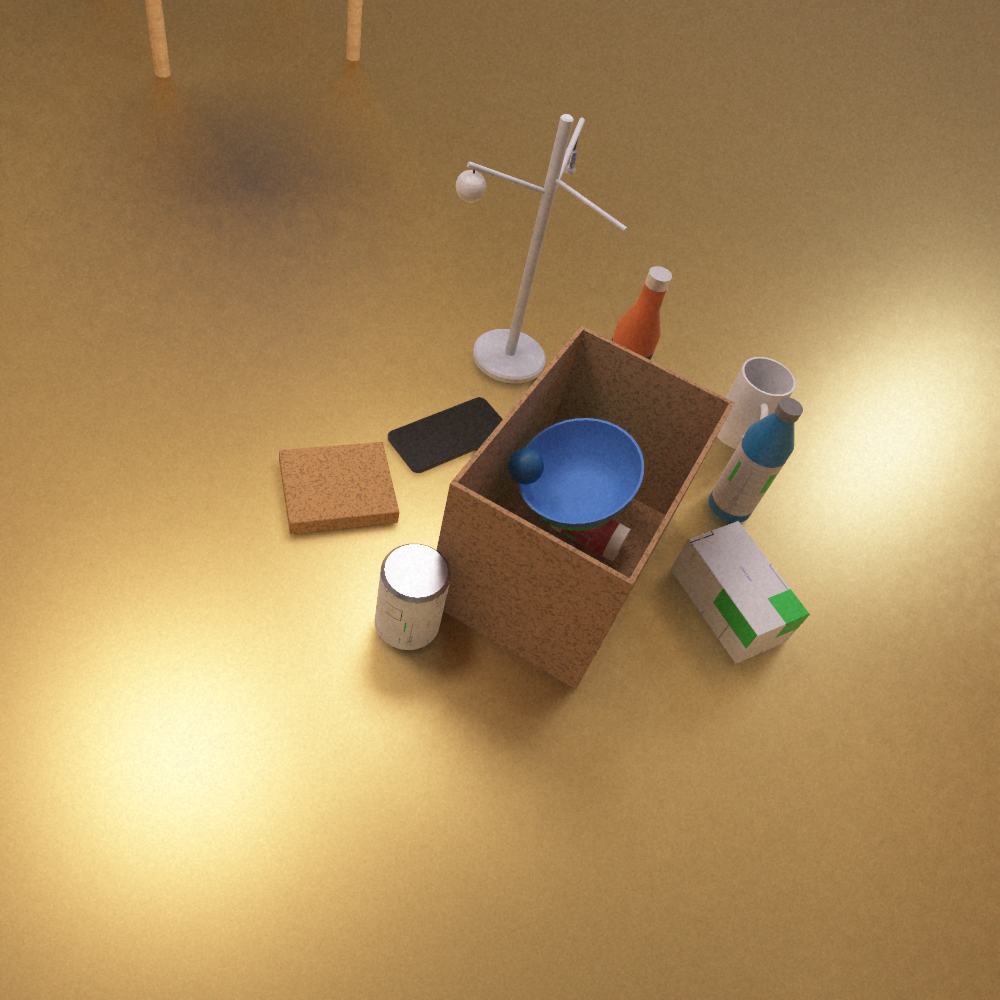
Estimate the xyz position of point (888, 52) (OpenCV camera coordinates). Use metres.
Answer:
(1.020, -1.175, 2.281)

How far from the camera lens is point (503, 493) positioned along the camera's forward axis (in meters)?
1.082

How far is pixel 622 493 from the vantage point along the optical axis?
0.984m

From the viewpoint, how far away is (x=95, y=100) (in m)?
1.522

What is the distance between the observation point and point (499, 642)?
993mm

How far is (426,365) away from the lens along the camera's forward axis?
1.256m

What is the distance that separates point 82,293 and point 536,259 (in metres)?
0.643

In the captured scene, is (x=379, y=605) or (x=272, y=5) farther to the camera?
(x=272, y=5)

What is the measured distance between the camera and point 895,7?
2496 mm

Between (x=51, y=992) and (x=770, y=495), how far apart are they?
3.249 ft

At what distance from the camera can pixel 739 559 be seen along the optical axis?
1.046m

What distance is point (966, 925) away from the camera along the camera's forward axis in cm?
88.9

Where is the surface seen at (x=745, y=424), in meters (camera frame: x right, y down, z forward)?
(0.346, -0.106, 1.222)

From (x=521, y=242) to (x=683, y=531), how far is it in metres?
0.620

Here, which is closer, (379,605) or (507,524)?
(507,524)

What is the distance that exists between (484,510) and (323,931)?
0.410m

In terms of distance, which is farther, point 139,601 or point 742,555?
point 742,555

